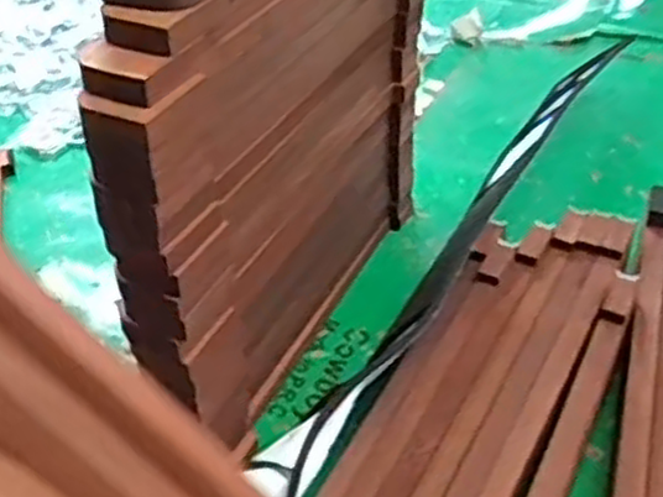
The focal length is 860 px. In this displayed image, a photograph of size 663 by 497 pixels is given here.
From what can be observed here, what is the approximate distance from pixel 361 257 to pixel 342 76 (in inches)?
7.60

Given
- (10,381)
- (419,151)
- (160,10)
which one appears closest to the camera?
(10,381)

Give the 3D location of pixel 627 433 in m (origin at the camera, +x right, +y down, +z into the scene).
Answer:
(0.173, 0.109, 0.564)

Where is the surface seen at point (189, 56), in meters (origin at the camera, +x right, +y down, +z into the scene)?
(-0.069, -0.094, 0.405)

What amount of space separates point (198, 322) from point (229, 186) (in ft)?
0.25

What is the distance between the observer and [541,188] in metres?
0.84

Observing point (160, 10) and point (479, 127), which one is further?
point (479, 127)

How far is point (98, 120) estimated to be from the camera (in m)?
0.39

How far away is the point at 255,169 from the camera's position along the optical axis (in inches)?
19.87

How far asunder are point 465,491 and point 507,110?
1.742 feet

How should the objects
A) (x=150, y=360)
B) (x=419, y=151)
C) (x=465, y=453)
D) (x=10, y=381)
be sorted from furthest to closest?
(x=419, y=151) → (x=465, y=453) → (x=150, y=360) → (x=10, y=381)

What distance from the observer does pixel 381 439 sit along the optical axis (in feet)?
1.77

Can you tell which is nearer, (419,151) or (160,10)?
(160,10)

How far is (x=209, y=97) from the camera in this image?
430 mm

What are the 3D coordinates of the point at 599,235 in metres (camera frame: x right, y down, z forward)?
(0.185, -0.011, 0.655)

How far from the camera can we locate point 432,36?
1092 millimetres

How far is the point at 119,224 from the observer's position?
432 mm

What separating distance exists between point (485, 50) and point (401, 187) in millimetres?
387

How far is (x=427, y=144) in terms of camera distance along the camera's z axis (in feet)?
3.05

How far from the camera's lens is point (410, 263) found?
0.76m

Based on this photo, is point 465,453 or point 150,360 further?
point 465,453

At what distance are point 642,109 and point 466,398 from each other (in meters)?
0.53

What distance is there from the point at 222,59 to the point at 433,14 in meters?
0.79
